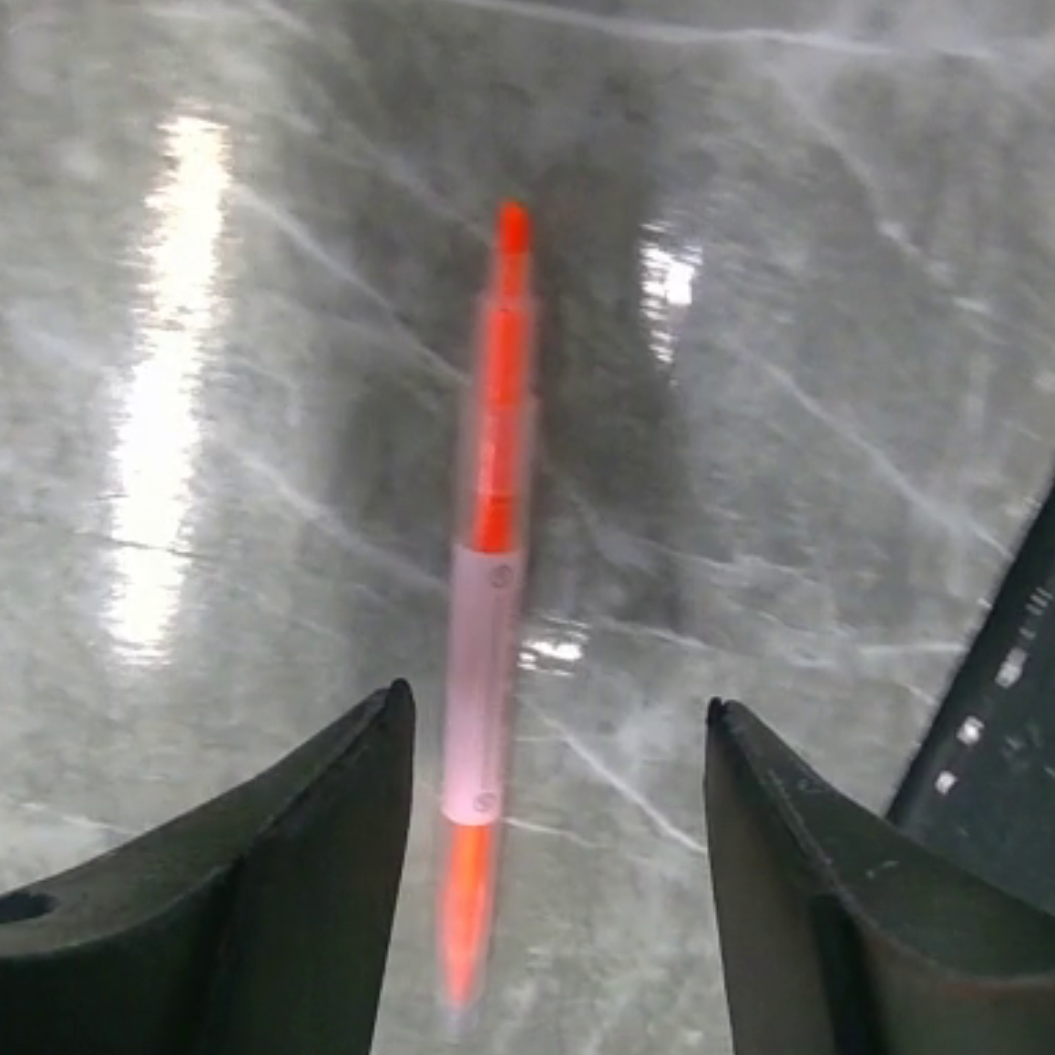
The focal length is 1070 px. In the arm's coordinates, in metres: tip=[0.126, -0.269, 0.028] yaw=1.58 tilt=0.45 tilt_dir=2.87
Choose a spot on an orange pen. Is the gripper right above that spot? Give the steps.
Orange pen: pixel (504, 392)
Going straight down, the gripper lands at: (546, 648)
Gap right in the image ≈ -0.006 m
Gap up in the image ≈ 0.041 m
Image right, in the arm's axes = (cos(yaw), sin(yaw)) = (cos(1.58), sin(1.58)) = (-0.009, 1.000)
Image up, in the arm's axes = (-sin(yaw), cos(yaw)) = (-1.000, -0.009)
Move = gap right × image right + gap up × image up = -0.006 × (-0.009, 1.000) + 0.041 × (-1.000, -0.009) = (-0.041, -0.006) m
New position = tip + move = (0.126, -0.269) + (-0.041, -0.006) = (0.085, -0.275) m
Length of the move = √((-0.041)² + (-0.006)²) = 0.041 m
Lined up (within 0.02 m)? 0.041 ≥ 0.02, so no
